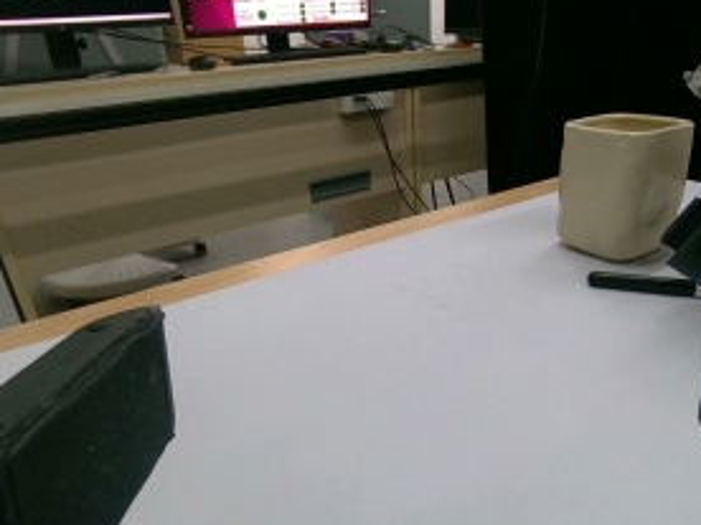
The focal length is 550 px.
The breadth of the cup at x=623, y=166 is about 10cm.
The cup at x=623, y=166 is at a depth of 42cm.
